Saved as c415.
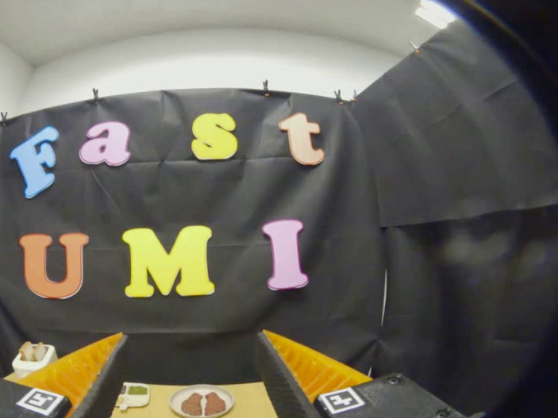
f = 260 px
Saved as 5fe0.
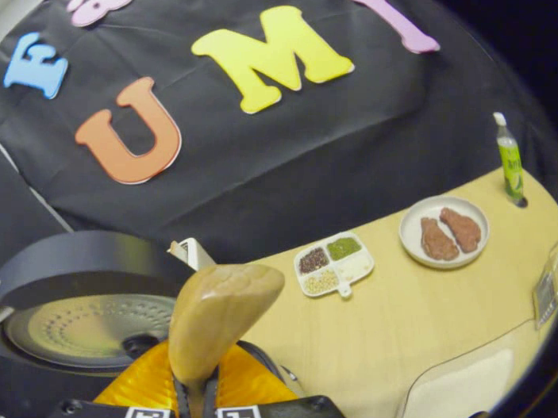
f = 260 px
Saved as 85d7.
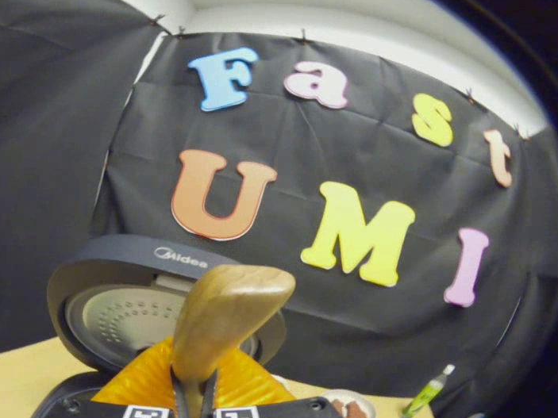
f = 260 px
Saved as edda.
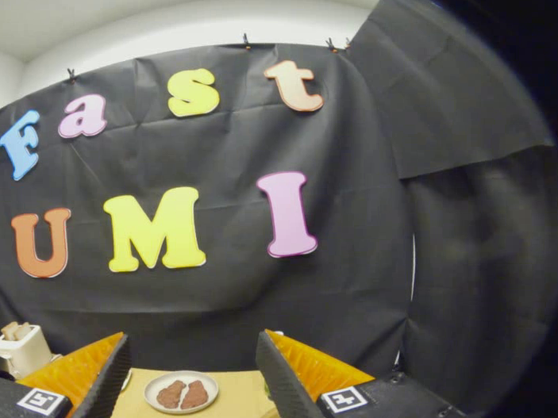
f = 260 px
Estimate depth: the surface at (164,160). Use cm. 82 centimeters.
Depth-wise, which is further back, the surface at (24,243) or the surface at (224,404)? The surface at (24,243).
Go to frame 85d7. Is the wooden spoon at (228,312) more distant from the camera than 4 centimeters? Yes.
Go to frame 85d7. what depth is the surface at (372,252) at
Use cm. 78 centimeters.
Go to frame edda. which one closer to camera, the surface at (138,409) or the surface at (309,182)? The surface at (138,409).
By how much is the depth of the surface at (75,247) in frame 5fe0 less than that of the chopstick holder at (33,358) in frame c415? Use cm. 26 centimeters.
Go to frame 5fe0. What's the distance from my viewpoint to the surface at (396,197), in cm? 71 centimeters.
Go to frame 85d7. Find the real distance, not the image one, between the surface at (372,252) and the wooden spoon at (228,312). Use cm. 79 centimeters.
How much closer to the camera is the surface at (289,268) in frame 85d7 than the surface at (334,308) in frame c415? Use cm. 24 centimeters.
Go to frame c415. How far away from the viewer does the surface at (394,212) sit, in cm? 109 centimeters.
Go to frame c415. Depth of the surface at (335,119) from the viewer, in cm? 129 centimeters.
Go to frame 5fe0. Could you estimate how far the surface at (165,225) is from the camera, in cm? 70 centimeters.
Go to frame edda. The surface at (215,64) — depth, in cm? 91 centimeters.
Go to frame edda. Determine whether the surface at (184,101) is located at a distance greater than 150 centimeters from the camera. No.
